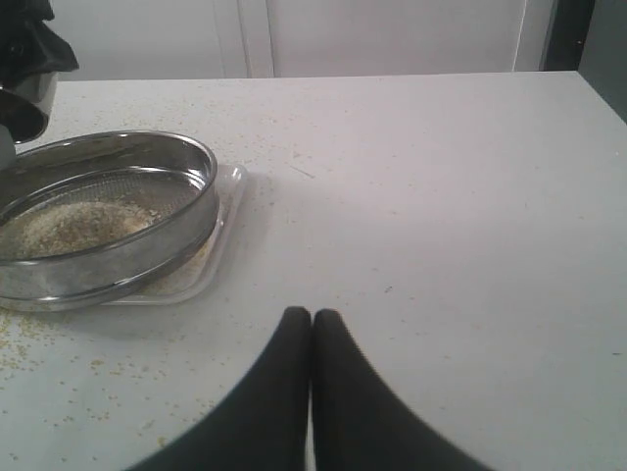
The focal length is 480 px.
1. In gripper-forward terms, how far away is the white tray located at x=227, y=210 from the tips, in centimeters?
roughly 31.2 cm
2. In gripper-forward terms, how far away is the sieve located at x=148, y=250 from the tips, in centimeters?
roughly 21.2 cm
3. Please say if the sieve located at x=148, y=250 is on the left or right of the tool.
left
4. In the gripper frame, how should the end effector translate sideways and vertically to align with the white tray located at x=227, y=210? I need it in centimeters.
left by 7.3 cm, down by 7.7 cm
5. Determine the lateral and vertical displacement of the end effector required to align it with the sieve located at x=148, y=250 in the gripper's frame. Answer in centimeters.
left by 11.3 cm, down by 7.1 cm
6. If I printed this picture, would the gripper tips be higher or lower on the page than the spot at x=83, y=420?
higher
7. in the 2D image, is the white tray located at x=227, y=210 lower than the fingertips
no
